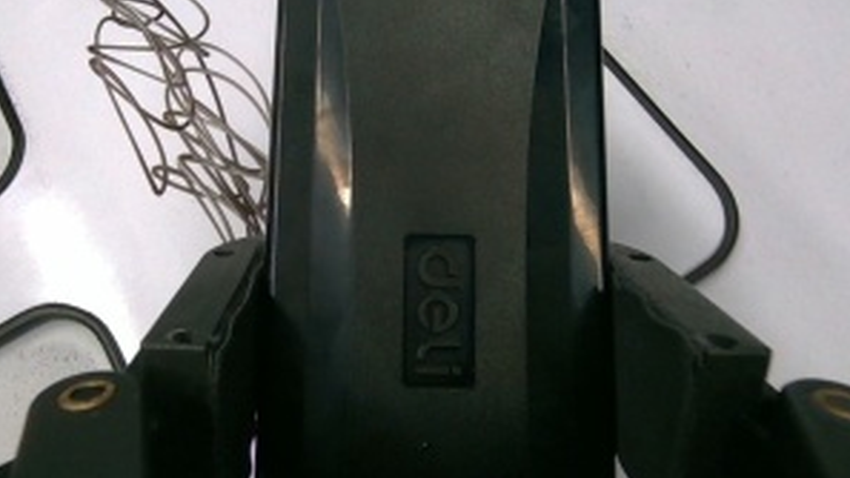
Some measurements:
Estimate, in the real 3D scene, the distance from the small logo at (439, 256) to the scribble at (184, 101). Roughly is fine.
Close to 13 centimetres.
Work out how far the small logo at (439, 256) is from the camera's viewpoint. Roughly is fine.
Roughly 8 centimetres.
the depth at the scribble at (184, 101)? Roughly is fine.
Approximately 19 centimetres.
